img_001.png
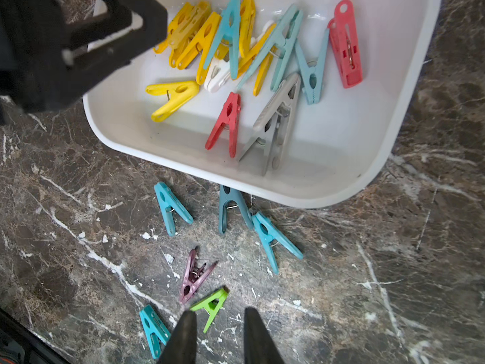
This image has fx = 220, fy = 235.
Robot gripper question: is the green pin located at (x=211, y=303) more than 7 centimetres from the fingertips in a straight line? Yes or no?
yes
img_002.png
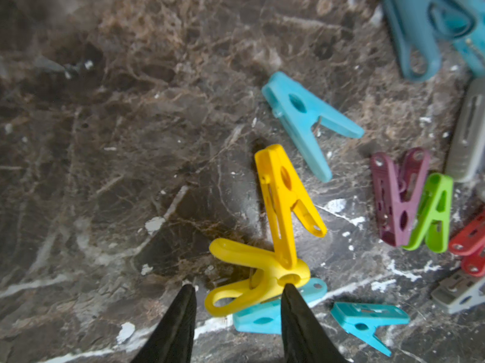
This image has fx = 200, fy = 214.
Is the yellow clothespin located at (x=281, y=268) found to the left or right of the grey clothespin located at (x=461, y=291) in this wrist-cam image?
left
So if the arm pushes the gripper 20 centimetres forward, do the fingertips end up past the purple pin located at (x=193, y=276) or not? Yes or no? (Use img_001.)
yes
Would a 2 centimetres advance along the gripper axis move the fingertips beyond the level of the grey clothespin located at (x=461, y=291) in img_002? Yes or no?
no
